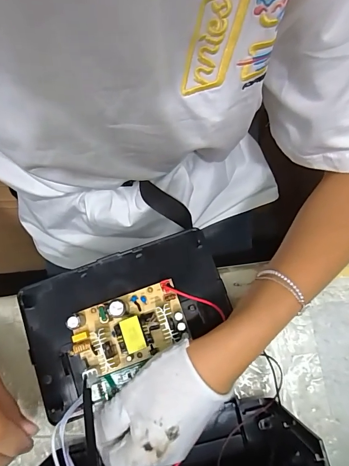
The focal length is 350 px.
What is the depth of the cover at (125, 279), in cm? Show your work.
Edge pixels: (30, 361), (222, 281)
True size ≈ 19.0 cm
Apparent size = √((222 - 30)² + (361 - 281)²) = 208 px
Depth = focal length × true size / apparent size = 350 × 19.0 / 208 = 32.0 cm
